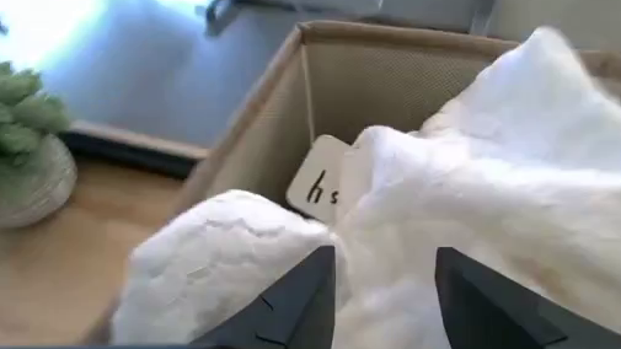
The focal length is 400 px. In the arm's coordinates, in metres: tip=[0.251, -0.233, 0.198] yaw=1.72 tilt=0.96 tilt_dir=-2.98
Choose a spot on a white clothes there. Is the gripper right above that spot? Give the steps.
White clothes there: pixel (467, 218)
Where the gripper would land: (385, 293)
Gap right in the image ≈ 0.028 m
Gap up in the image ≈ 0.022 m
Image right, in the arm's axes = (cos(yaw), sin(yaw)) = (cos(1.72), sin(1.72)) = (-0.149, 0.989)
Image up, in the arm's axes = (-sin(yaw), cos(yaw)) = (-0.989, -0.149)
Move = gap right × image right + gap up × image up = 0.028 × (-0.149, 0.989) + 0.022 × (-0.989, -0.149) = (-0.026, 0.024) m
New position = tip + move = (0.251, -0.233) + (-0.026, 0.024) = (0.225, -0.209) m
Length of the move = √((-0.026)² + 0.024²) = 0.035 m
Lined up (within 0.02 m)? 0.035 ≥ 0.02, so no
